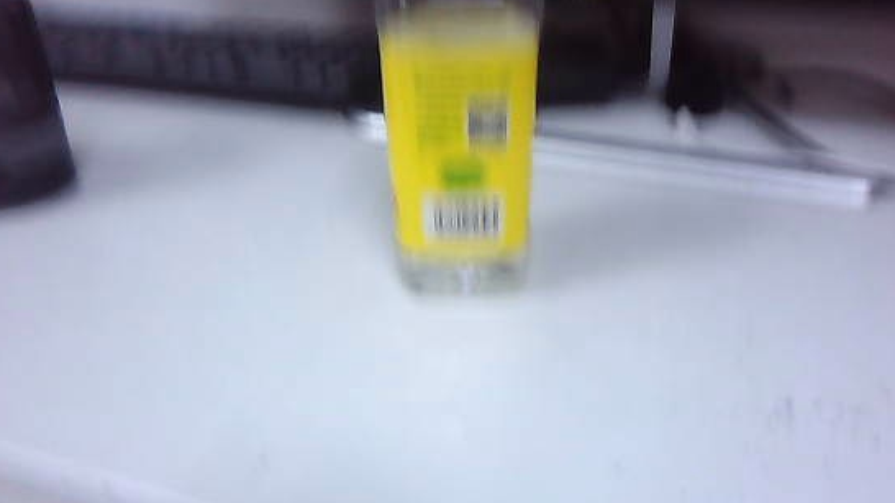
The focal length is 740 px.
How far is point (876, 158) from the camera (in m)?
0.44
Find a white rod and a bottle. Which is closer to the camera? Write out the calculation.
White rod: at (700, 171), depth ~ 42.0 cm
Bottle: at (458, 117), depth ~ 26.7 cm
Comparison: 26.7 < 42.0
Closer: bottle
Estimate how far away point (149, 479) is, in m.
0.23
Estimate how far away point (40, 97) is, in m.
0.37
